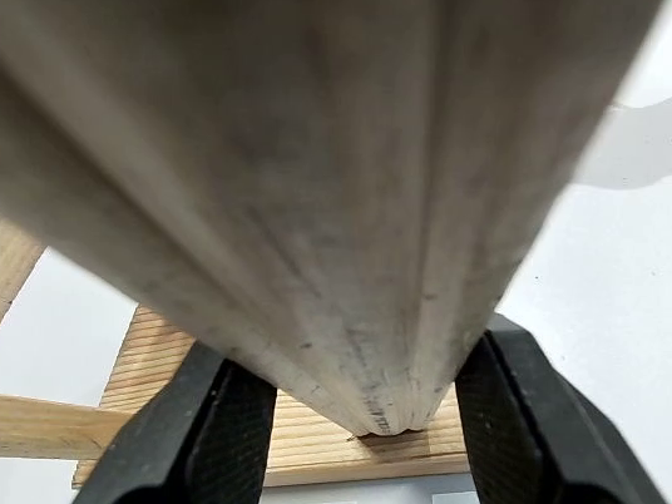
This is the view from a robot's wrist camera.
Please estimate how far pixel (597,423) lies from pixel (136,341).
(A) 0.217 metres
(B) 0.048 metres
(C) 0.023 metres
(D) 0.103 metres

A

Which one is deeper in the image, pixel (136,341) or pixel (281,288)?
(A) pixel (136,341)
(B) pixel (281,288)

A

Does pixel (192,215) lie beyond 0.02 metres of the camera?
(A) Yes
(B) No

A

